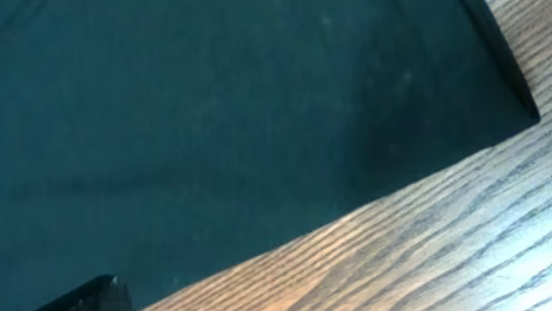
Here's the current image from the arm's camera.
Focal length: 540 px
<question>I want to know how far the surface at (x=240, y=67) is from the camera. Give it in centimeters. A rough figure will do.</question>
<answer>21</answer>
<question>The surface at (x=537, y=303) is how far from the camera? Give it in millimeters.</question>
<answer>199</answer>
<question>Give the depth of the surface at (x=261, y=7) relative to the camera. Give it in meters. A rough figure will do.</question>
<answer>0.20</answer>
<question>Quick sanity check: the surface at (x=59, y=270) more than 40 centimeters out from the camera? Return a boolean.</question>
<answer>false</answer>
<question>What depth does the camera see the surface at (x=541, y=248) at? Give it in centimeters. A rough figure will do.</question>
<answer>19</answer>
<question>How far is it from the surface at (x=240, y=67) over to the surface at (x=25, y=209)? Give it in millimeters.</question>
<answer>137</answer>
